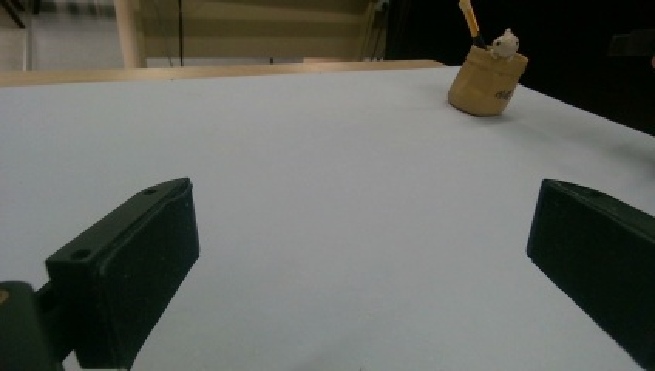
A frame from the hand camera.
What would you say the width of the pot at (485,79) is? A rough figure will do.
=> Something like 8 centimeters.
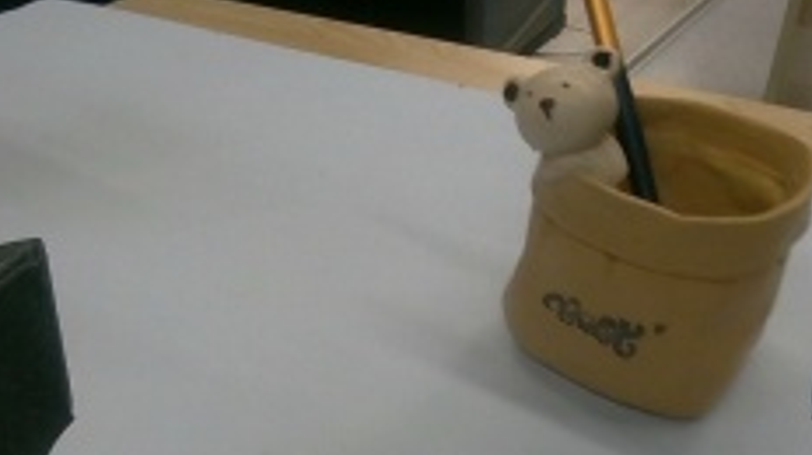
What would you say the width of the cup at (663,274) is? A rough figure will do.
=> Something like 7 centimeters.
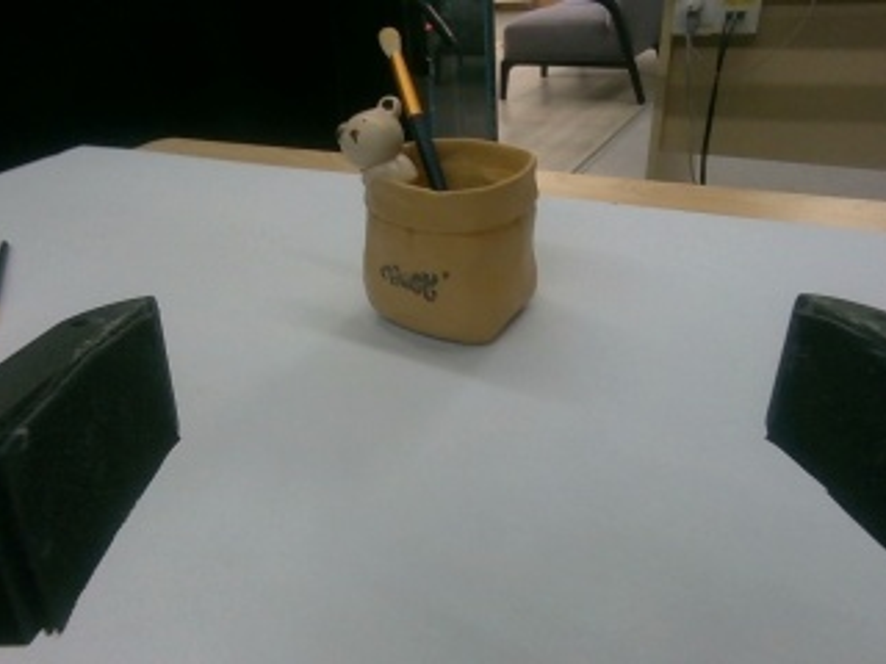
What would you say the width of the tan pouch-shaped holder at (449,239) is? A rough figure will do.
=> Something like 8 centimeters.
